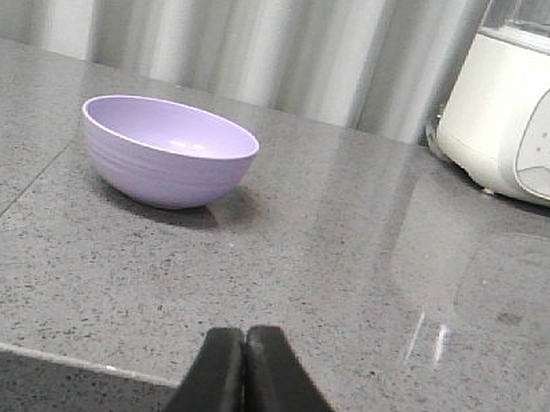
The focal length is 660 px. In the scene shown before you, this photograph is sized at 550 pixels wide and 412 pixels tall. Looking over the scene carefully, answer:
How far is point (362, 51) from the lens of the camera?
91.8 cm

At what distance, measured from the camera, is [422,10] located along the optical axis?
3.070 feet

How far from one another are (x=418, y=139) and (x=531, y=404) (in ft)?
2.025

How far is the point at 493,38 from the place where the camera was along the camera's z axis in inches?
31.39

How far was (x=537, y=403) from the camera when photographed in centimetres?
39.4

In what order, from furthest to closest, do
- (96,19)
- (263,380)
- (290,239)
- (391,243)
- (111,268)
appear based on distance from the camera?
1. (96,19)
2. (391,243)
3. (290,239)
4. (111,268)
5. (263,380)

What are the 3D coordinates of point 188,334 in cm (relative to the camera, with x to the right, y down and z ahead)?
(-4.7, 7.0, 35.9)

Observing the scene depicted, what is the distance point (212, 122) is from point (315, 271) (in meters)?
0.167

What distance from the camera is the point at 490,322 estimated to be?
1.572 ft

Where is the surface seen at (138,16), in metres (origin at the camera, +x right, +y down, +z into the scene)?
(-0.189, -0.262, 0.916)

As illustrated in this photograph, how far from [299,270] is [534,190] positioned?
1.311 ft

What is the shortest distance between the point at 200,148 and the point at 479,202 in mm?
355

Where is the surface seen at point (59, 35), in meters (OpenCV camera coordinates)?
(-0.294, -0.234, 0.903)

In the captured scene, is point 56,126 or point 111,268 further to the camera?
point 56,126

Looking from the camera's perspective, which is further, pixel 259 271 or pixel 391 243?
pixel 391 243

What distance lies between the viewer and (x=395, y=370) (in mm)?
384

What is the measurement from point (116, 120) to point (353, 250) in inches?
8.61

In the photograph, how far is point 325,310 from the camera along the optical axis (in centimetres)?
42.7

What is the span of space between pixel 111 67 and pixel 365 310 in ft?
2.040

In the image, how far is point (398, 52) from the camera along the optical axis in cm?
96.1

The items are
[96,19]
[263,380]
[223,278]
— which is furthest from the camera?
[96,19]

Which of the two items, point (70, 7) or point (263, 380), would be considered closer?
point (263, 380)

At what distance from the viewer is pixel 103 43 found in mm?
914
